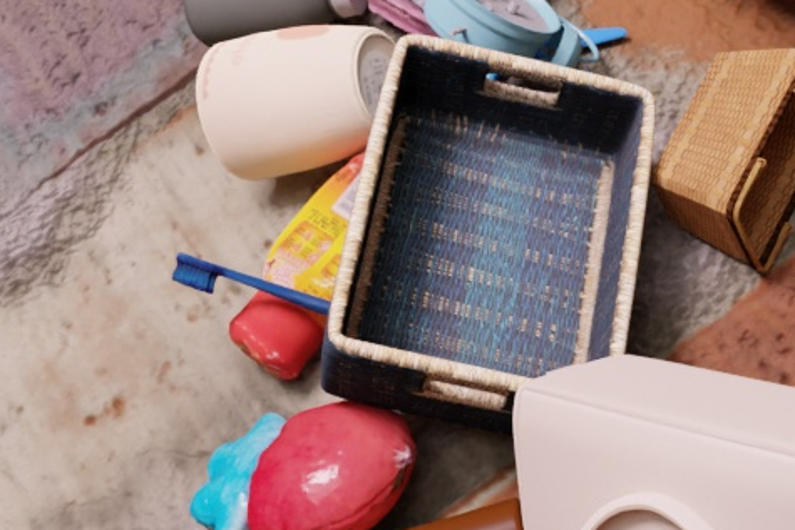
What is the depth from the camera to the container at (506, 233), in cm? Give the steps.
Edge pixels: (542, 60), (461, 423)
Real span across the line of sight ≈ 19.2 cm
Span in pixels = √((542 − 461)² + (423 − 60)²) = 372 px
Focal length ≈ 1540 px
Distance from the camera = focal length × real span ÷ span in pixels = 1540 × 19.2 ÷ 372 = 79.5 cm
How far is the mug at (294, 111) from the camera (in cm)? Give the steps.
Edge pixels: (194, 97), (379, 97)
Real span across the line of sight ≈ 10.9 cm
Span in pixels = 379 − 194 = 185 px
Distance from the camera = focal length × real span ÷ span in pixels = 1540 × 10.9 ÷ 185 = 90.7 cm
